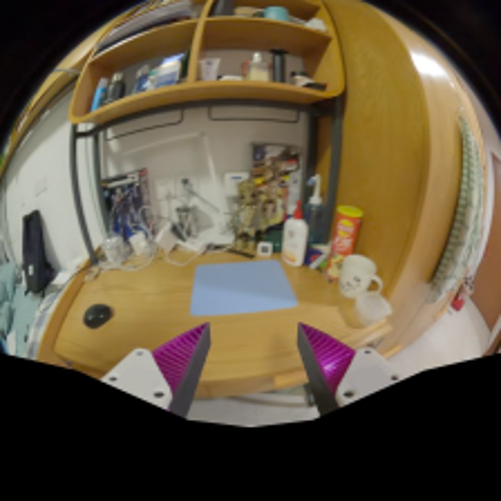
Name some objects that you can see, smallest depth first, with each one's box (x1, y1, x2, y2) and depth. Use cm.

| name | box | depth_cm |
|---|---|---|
| black computer mouse | [83, 304, 112, 329] | 35.6 |
| white plastic cup | [356, 291, 391, 327] | 38.9 |
| white mug | [340, 255, 382, 300] | 43.5 |
| red chip can | [327, 206, 365, 280] | 45.6 |
| blue placemat | [190, 262, 297, 315] | 51.9 |
| white bottle with red cap | [282, 201, 309, 266] | 55.1 |
| white power adapter | [103, 235, 127, 266] | 58.6 |
| clear pump bottle | [304, 174, 324, 244] | 65.1 |
| white power adapter | [177, 239, 208, 255] | 65.2 |
| white power adapter | [130, 233, 150, 255] | 65.5 |
| white power adapter | [157, 224, 179, 253] | 65.6 |

